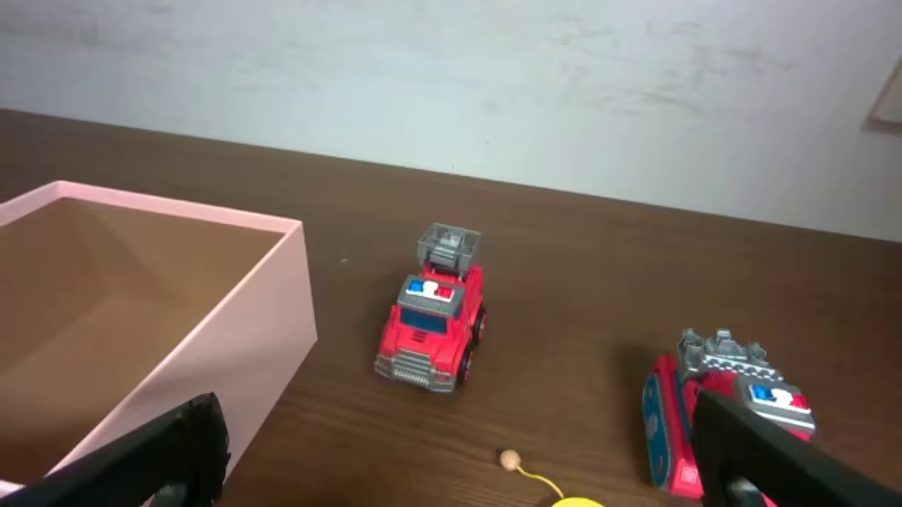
If you pan a magnifier upward starting at the photo's bottom edge, which of the red toy near (x=433, y=331) or the yellow toy near (x=512, y=462) does it pass over first?
Options: the red toy | the yellow toy
the yellow toy
Counting pixel rows from the top of the image, which of the red toy near (x=433, y=331) or the yellow toy near (x=512, y=462) has the lower row index?
Options: the yellow toy | the red toy
the red toy
